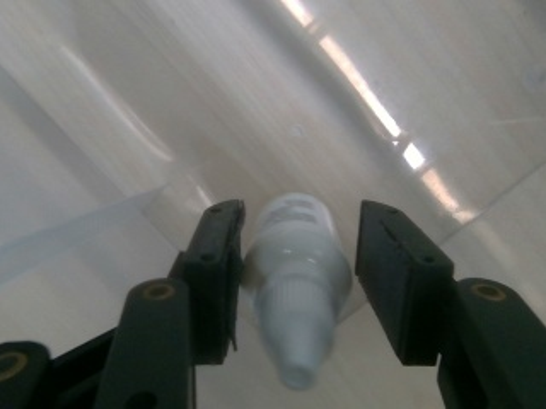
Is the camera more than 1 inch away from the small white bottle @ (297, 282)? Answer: yes
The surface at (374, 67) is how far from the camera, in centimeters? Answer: Its depth is about 14.3 centimeters.
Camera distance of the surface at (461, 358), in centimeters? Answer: Maybe 6.5 centimeters.
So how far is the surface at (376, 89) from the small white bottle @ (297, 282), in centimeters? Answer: roughly 10.1 centimeters
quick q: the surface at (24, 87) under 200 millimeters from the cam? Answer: yes
